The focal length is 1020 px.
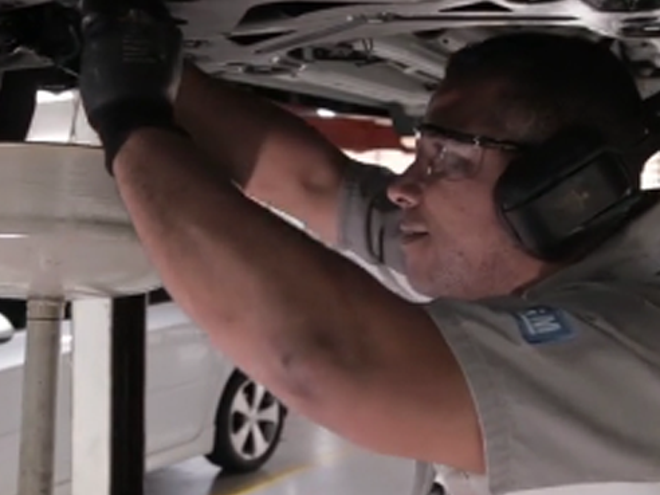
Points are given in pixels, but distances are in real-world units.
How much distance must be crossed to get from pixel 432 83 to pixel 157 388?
2197 mm

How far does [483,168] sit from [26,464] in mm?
638

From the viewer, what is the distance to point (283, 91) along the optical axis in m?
2.28

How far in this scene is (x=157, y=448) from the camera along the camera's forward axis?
12.8ft

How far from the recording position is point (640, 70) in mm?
1979

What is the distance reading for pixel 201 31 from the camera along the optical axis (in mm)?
1194

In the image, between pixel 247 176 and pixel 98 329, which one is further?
pixel 98 329

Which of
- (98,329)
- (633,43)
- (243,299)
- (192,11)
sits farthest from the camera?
(98,329)

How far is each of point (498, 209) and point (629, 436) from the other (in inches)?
11.7

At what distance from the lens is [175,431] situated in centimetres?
396

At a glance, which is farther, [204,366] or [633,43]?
[204,366]

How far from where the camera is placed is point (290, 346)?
839mm

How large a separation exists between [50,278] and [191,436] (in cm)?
304

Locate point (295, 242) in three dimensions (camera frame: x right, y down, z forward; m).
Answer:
(-0.03, 0.00, 0.89)

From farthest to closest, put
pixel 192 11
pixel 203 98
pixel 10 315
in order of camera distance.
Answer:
pixel 10 315 > pixel 203 98 > pixel 192 11

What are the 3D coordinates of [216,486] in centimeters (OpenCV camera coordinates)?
(-48, 101, 432)

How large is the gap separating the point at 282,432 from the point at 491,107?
421 cm

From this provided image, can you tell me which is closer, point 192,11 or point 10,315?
point 192,11

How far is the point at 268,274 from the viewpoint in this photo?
85 centimetres

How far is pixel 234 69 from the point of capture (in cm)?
158

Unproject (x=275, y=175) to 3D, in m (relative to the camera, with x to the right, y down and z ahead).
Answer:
(-0.08, -0.11, 1.60)

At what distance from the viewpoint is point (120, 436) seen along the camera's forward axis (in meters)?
2.61

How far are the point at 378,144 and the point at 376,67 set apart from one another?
6.78 feet
